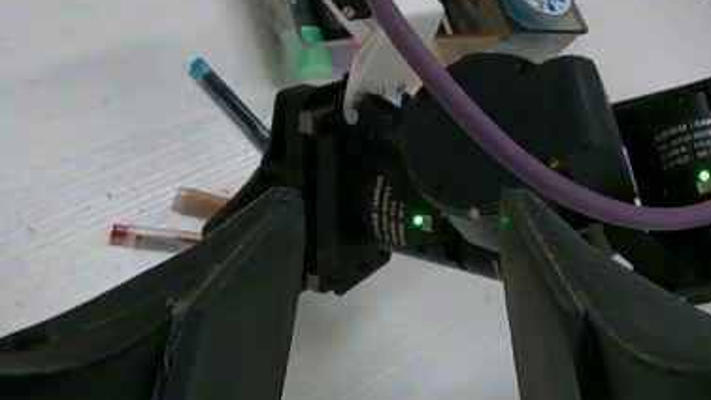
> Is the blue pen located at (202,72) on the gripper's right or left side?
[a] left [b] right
a
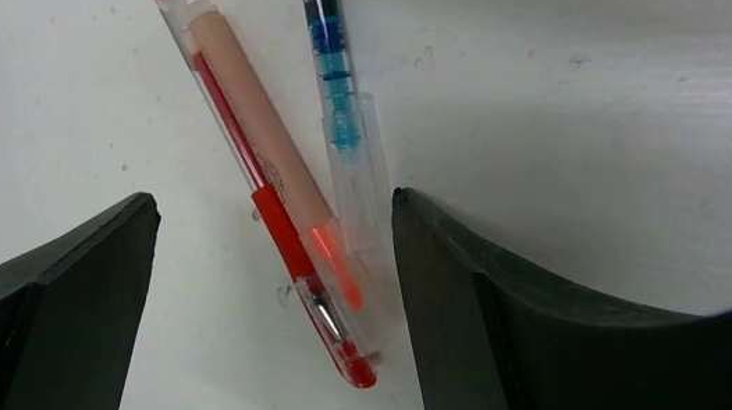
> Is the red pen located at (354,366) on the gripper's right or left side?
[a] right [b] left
a
